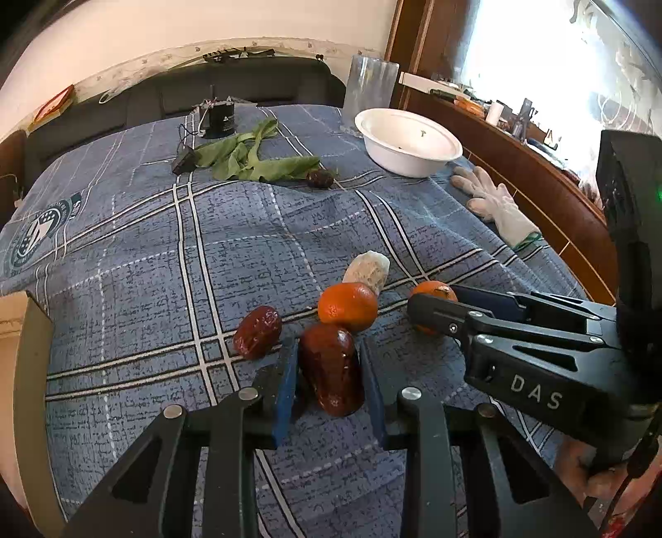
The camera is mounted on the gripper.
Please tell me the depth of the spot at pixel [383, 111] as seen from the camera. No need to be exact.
0.31 metres
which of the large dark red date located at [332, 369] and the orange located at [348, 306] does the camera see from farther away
The orange
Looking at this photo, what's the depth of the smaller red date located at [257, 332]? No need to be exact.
0.12 metres
